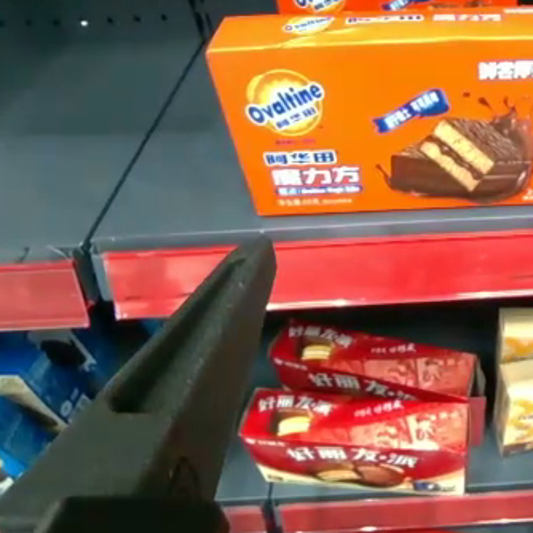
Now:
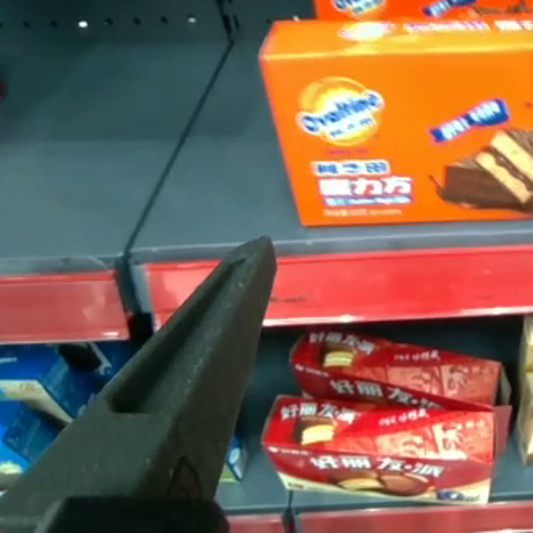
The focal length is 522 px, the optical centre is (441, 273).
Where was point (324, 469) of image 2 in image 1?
[302, 461]
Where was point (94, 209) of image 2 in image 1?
[59, 202]
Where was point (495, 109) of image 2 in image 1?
[435, 99]
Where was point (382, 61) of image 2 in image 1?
[321, 53]
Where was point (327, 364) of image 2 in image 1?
[305, 357]
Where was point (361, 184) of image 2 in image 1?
[311, 174]
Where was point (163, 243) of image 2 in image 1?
[122, 232]
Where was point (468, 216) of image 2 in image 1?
[418, 204]
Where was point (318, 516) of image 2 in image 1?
[297, 507]
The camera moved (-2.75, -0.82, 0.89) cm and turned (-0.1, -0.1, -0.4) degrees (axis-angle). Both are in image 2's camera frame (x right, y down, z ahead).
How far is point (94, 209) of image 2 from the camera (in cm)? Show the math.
Match in image 1: (59, 202)
Lens distortion: too large to triangulate
Depth ~ 31.5 cm
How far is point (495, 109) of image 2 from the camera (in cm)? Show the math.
Match in image 1: (435, 99)
Lens distortion: small
Corrected for the turn = (435, 99) rotated by (0.1, 0.1, 0.4) degrees = (437, 98)
Shift in x = 437 - 495 = -58 px
Pixels from centre = 437 - 441 = -4 px
Depth = (focal length * move right - pixels from centre * move ahead) / shift = (522 * (-2.75) - (-4) * 0.89) / (-58) = (-1435.5 - (-3.56)) / (-58) = -1431.94 / (-58) = 24.7 cm
